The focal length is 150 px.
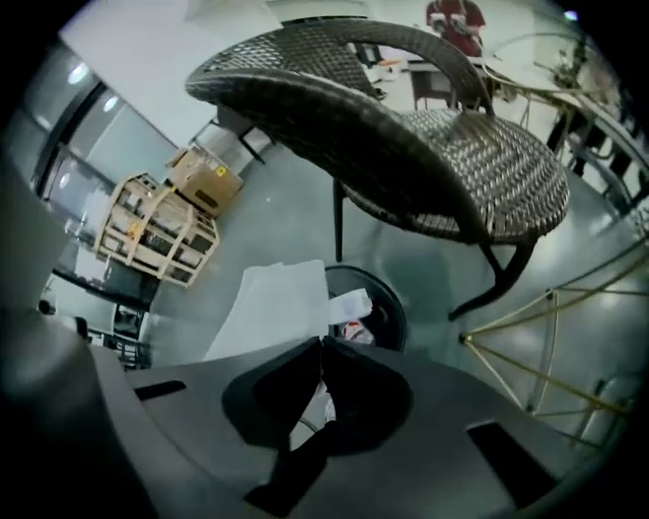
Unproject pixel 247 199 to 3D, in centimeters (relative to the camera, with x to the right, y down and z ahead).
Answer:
(-68.7, -57.4, 123.8)

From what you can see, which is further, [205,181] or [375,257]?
[205,181]

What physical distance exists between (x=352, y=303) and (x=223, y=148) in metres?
2.244

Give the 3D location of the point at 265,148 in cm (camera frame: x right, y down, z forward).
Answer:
(-84.3, -163.2, 180.5)

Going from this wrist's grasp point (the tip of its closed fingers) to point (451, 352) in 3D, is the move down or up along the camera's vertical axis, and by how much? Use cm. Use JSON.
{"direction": "down", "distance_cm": 20.9}

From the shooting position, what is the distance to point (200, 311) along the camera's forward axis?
0.885 m

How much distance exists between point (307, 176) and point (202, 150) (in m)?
1.321

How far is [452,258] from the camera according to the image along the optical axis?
1.390 feet

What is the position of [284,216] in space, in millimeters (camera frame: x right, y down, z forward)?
(-240, -279, 884)

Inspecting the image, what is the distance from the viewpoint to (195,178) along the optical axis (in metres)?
1.080

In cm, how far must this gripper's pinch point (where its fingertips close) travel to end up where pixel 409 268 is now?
47.7

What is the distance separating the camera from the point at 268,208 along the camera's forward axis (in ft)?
3.306

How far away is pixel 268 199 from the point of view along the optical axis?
1.068m

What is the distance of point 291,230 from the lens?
31.55 inches

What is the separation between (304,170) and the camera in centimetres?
102.4

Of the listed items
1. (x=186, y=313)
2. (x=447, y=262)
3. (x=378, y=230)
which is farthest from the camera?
(x=186, y=313)

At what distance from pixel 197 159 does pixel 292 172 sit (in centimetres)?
119.1

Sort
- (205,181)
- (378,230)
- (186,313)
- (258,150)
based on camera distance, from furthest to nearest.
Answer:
(258,150), (205,181), (186,313), (378,230)

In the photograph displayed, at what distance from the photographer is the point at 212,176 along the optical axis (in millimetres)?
1178

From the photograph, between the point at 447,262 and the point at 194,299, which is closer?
the point at 447,262

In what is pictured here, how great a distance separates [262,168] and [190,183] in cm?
74.4

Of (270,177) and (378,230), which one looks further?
(270,177)

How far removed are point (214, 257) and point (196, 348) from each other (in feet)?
2.258

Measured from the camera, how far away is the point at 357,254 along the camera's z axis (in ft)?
1.910

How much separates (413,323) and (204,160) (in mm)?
2002

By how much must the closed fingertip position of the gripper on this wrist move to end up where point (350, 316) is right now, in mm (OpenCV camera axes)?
(72, 82, 262)

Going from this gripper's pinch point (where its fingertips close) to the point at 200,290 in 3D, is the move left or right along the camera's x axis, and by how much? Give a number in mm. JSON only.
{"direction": "left", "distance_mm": 959}
